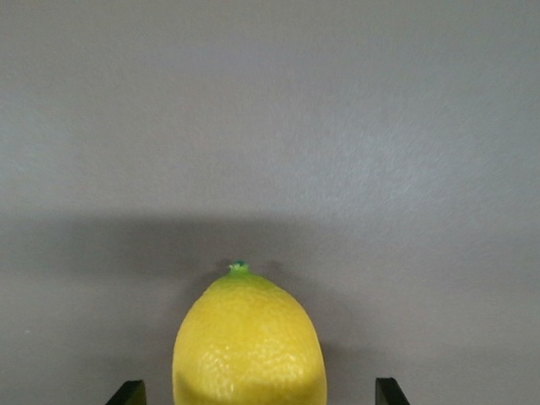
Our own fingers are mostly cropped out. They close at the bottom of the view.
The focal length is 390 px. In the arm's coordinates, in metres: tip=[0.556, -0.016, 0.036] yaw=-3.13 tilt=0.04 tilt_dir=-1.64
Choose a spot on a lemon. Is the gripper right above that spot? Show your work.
Lemon: at (250, 378)
Going straight down, the gripper lands at: (261, 385)
Gap right in the image ~ -0.003 m
Gap up in the image ~ 0.010 m
Image right, in the arm's axes = (cos(yaw), sin(yaw)) = (cos(-3.13), sin(-3.13)) = (-1.000, -0.012)
Image up, in the arm's axes = (-sin(yaw), cos(yaw)) = (0.012, -1.000)
Move = gap right * image right + gap up * image up = -0.003 * (-1.000, -0.012) + 0.010 * (0.012, -1.000) = (0.003, -0.010) m
New position = tip + move = (0.556, -0.016) + (0.003, -0.010) = (0.559, -0.026) m
Distance to move = sqrt(0.003**2 + (-0.010)**2) = 0.010 m
Lined up (within 0.02 m)? 0.010 < 0.02, so yes
